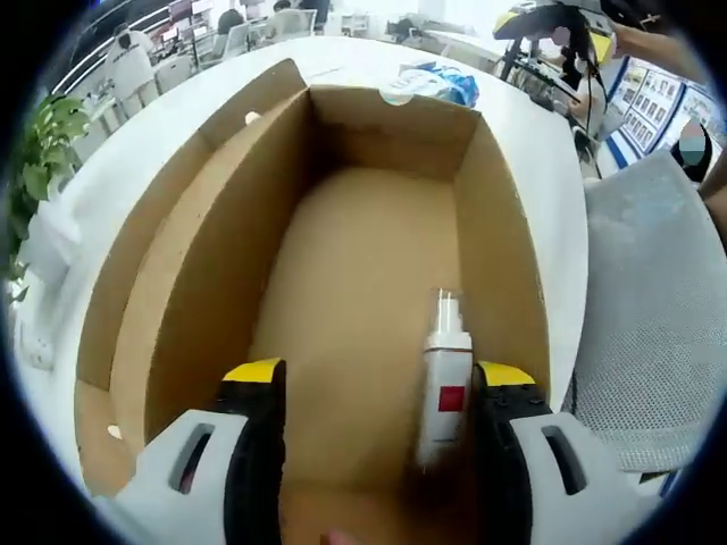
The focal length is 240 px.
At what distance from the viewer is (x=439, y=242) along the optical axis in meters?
0.195

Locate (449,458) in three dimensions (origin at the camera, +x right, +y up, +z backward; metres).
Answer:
(0.044, -0.112, -0.099)

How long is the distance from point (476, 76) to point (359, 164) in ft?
2.086

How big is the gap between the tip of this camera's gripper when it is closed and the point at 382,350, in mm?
29

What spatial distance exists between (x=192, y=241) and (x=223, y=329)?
5.4 cm

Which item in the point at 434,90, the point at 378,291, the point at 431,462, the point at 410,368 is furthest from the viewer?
the point at 434,90

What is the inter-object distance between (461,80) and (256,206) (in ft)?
1.278

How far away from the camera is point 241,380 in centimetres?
8.1

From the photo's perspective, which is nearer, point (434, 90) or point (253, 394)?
point (253, 394)

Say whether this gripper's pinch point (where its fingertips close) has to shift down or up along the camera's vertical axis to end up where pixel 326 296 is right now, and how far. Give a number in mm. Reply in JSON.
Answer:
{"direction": "up", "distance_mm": 27}

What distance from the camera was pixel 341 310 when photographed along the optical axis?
162 mm

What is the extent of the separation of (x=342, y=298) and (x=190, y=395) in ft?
0.386

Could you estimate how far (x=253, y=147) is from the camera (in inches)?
4.62

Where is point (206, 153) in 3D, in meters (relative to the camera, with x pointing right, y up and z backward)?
(-0.193, 0.126, -0.206)

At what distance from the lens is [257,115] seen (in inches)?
7.27

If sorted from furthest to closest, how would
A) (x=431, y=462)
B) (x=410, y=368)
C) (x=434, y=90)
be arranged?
(x=434, y=90) → (x=410, y=368) → (x=431, y=462)

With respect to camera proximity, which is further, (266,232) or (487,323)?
(266,232)

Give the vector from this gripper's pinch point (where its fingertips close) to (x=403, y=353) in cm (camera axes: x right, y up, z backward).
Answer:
(2.3, -0.9, -2.7)

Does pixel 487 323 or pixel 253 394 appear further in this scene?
pixel 487 323

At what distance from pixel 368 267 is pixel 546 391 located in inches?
5.59

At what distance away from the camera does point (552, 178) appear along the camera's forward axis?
11.11 inches

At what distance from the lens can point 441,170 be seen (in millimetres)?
224

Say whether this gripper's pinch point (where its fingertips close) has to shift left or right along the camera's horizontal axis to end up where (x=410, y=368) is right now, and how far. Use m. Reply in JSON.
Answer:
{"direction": "right", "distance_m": 0.027}

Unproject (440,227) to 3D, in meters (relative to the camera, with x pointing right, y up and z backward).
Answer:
(0.058, 0.031, -0.202)

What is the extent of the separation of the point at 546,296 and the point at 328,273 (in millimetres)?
200

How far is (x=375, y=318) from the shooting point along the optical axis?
0.529ft

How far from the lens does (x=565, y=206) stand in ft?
0.835
